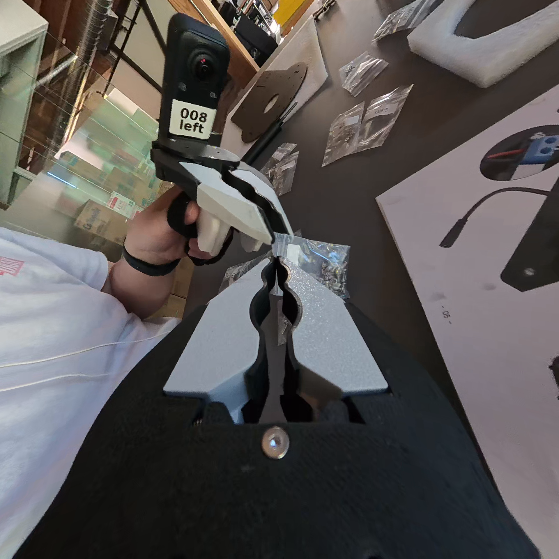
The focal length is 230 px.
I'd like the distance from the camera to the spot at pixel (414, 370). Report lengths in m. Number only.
0.069
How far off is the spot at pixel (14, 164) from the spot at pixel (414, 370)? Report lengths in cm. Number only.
579.4
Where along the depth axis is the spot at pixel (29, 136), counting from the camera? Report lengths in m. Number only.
3.448
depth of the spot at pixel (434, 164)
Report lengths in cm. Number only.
15.9
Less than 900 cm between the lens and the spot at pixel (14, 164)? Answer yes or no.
Yes
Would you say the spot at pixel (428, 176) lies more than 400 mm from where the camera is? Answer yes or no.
No
